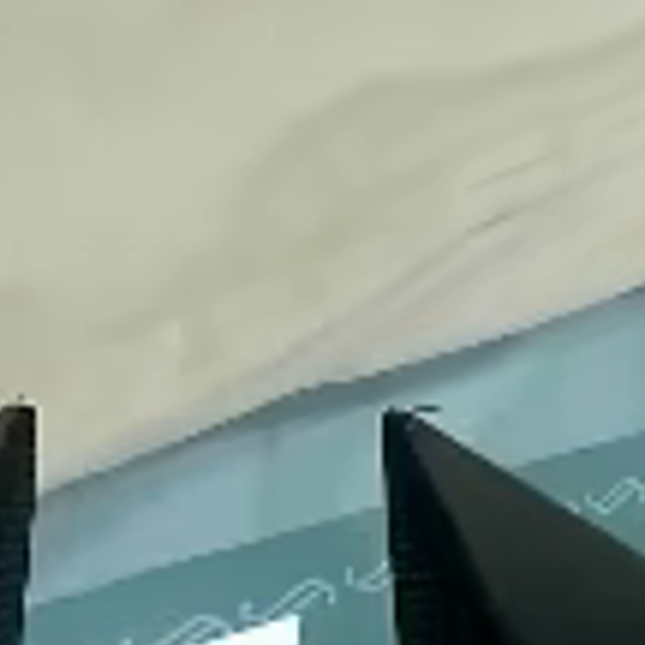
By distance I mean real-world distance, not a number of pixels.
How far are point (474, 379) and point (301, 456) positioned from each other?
0.061m

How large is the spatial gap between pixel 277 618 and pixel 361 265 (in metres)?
0.096

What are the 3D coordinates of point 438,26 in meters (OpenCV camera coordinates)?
(0.025, -0.063, 0.303)

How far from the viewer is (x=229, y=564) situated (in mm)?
317

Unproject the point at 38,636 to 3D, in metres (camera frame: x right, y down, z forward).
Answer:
(-0.055, 0.061, 0.281)

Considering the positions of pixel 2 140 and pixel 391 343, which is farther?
pixel 391 343

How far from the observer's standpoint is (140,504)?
0.961 ft

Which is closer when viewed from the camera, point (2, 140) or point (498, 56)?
point (2, 140)

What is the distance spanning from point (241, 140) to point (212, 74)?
13 mm

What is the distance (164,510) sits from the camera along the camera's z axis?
298 mm

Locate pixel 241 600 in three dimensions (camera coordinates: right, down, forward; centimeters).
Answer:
(-1.8, 6.2, 32.2)

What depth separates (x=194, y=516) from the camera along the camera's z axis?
0.305 m

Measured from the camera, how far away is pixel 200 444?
30.1 centimetres

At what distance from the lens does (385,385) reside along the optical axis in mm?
341

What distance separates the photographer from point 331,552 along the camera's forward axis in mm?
341

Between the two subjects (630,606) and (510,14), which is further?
(510,14)

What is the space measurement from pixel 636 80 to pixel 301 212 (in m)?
0.131

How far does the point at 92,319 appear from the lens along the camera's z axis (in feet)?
0.749

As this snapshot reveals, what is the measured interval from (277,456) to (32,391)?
109mm

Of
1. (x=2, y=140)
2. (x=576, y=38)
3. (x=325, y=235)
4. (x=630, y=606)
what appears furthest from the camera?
(x=576, y=38)

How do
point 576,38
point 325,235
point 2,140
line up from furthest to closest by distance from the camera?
point 576,38 → point 325,235 → point 2,140

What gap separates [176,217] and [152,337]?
22mm

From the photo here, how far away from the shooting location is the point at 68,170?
227 millimetres
